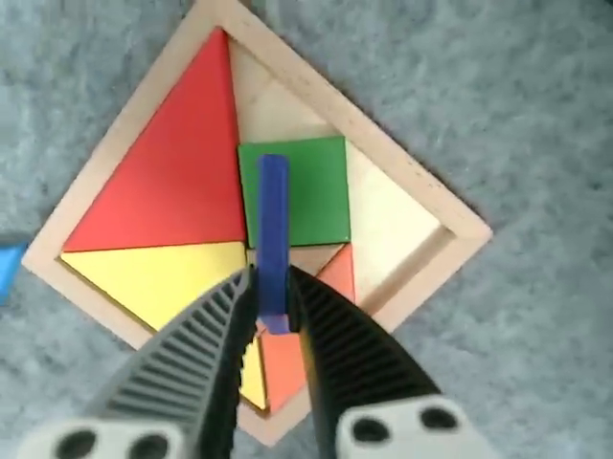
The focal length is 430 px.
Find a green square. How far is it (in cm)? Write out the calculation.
Position in the image: (316, 191)
Edge pixels: (291, 140), (299, 247)
Size in the image = sqrt((299 - 291)**2 + (247 - 140)**2) = 107 px
Real size ~ 3.6 cm
Depth = focal length * real size / size in the image = 430 * 3.6 / 107 = 14.5 cm
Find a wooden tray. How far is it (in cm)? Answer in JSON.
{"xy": [383, 156], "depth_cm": 13.9}
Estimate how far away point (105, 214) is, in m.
0.150
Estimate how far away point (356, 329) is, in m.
0.101
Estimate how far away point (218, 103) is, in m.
0.137
